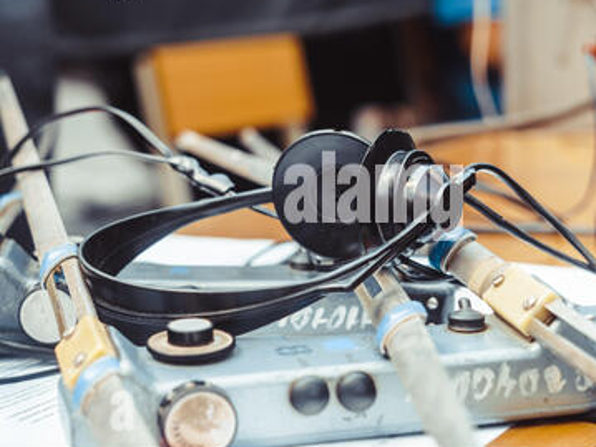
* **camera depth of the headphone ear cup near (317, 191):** 75 centimeters
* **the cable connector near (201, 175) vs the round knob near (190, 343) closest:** the round knob
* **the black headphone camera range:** 76 centimeters
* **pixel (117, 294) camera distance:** 72 centimeters
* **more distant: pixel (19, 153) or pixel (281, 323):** pixel (19, 153)
